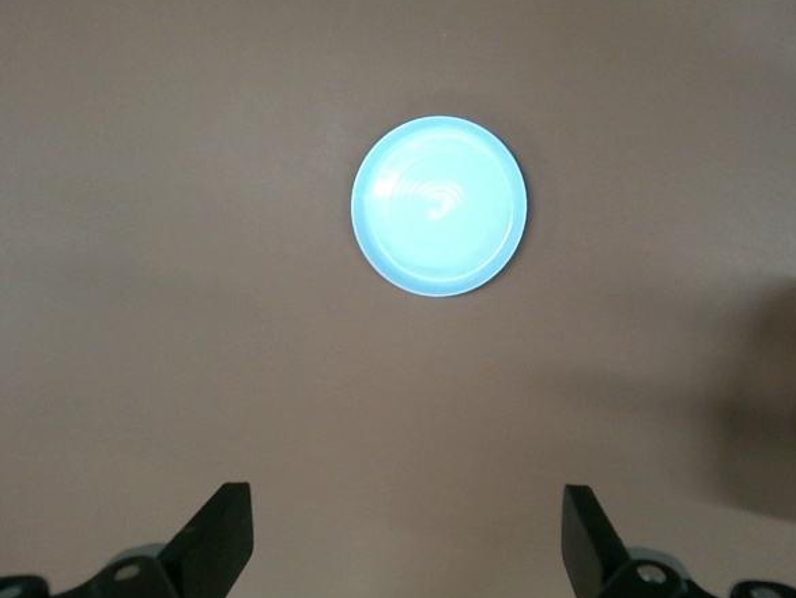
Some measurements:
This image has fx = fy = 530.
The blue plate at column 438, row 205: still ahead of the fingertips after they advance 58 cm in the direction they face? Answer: No.
